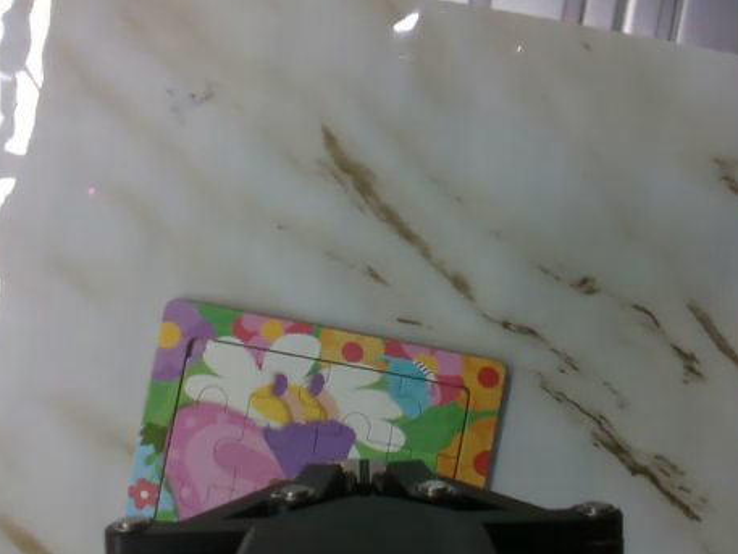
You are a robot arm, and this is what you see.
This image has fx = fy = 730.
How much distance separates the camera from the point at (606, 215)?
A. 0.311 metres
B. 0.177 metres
A
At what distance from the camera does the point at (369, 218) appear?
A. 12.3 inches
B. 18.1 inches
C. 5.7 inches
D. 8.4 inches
A
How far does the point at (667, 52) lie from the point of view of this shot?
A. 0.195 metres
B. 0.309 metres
B
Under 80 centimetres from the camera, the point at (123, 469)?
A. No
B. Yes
B
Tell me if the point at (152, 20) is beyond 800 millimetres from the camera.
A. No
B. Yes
A
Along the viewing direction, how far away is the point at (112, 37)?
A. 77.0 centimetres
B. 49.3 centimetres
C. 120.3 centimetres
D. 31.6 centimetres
D
